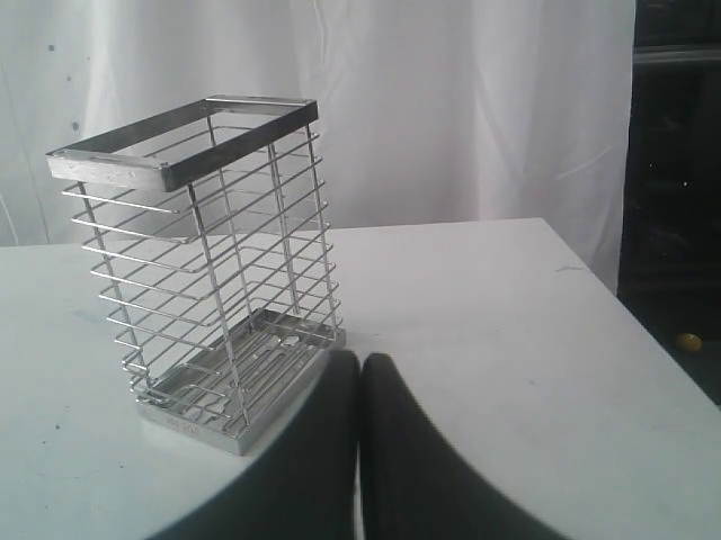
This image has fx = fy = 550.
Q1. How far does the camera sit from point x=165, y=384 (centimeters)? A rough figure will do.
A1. approx. 44 centimeters

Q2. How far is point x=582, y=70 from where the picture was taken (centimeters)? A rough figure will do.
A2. approx. 69 centimeters

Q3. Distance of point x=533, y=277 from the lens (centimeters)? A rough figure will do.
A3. approx. 57 centimeters

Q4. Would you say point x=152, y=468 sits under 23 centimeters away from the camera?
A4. nope

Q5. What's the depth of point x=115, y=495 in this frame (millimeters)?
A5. approx. 355 millimeters

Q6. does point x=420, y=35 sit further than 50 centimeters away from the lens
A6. yep

